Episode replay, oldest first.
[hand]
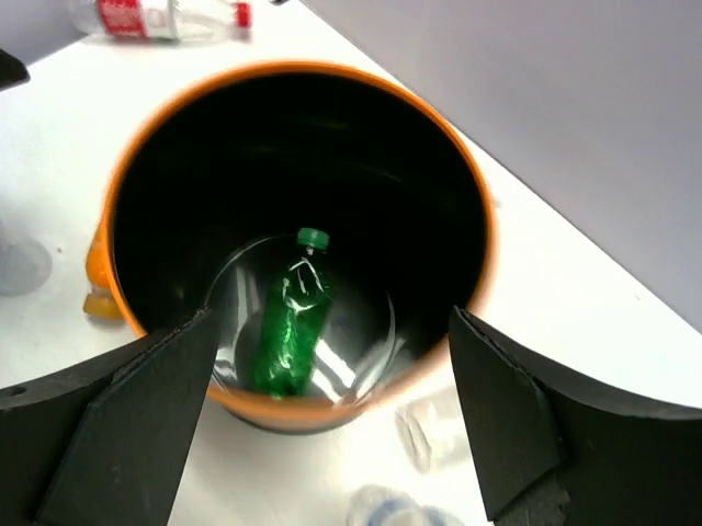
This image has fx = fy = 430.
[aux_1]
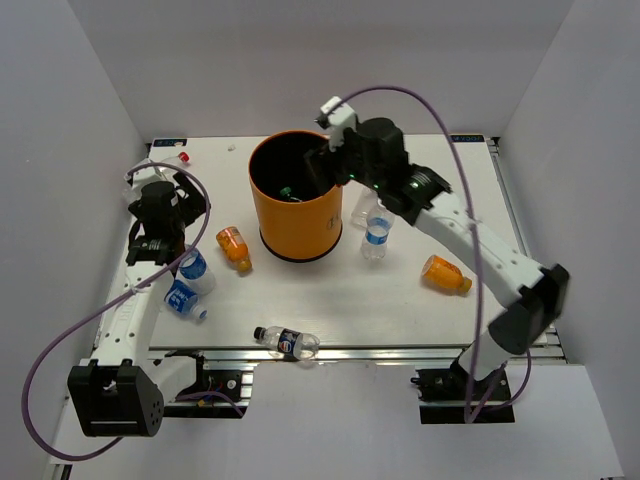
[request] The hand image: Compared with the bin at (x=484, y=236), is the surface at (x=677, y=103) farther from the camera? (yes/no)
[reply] yes
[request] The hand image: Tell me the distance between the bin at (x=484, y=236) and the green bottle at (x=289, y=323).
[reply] 23.9cm
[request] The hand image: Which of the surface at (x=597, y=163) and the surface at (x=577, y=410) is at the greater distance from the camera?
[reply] the surface at (x=597, y=163)
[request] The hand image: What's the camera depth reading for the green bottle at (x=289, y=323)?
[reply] 43.5cm
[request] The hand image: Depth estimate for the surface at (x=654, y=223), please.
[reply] 49.1cm
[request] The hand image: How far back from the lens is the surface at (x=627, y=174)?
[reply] 47.7cm
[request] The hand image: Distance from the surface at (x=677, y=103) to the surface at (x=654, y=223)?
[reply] 14.4cm
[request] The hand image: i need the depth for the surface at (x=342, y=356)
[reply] 46.4cm
